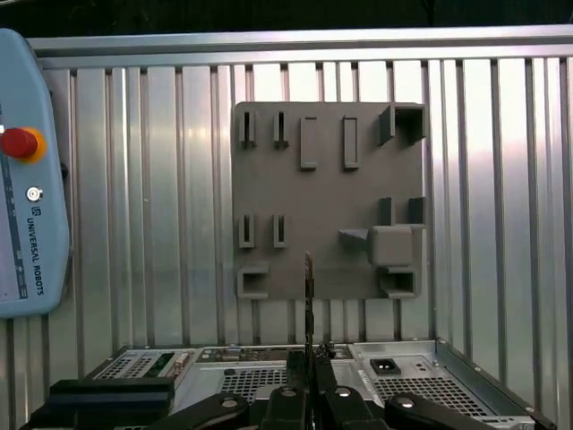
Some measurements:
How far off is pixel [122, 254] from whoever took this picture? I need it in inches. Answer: 15.5
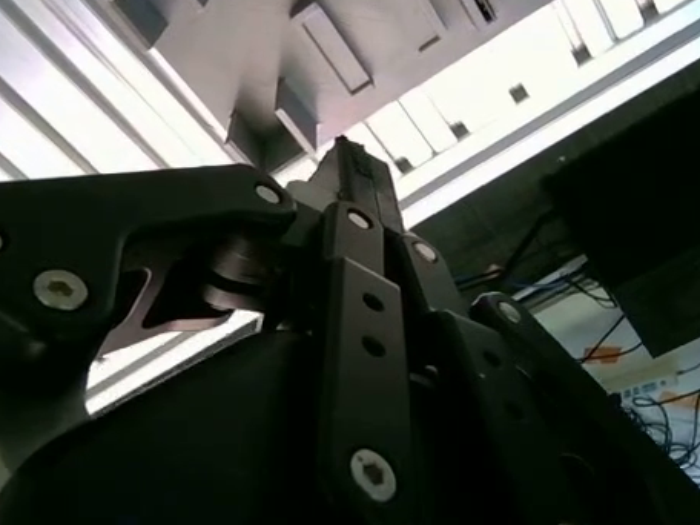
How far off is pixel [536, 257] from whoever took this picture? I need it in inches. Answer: 52.1
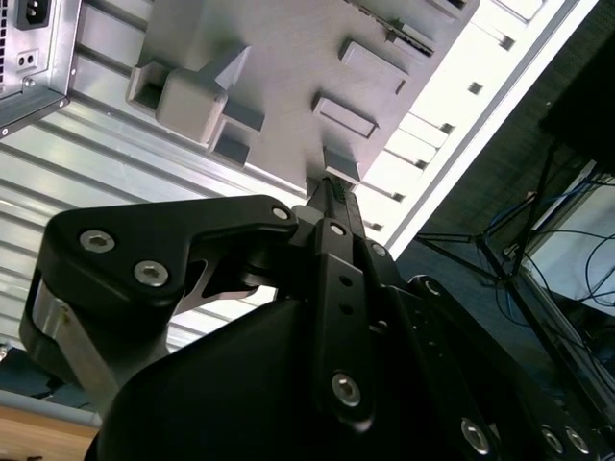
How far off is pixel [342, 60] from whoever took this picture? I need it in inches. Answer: 11.6
